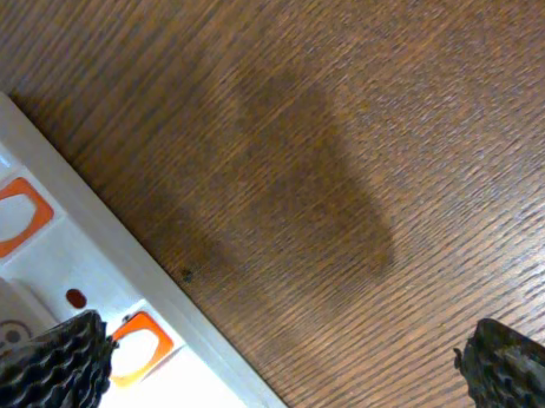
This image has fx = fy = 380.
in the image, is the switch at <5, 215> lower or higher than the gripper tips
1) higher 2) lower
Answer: 1
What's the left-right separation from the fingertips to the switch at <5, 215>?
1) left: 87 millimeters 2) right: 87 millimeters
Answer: 1
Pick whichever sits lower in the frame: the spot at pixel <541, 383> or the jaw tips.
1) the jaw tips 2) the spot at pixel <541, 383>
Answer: 2
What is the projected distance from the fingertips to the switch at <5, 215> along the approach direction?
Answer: 30 millimeters
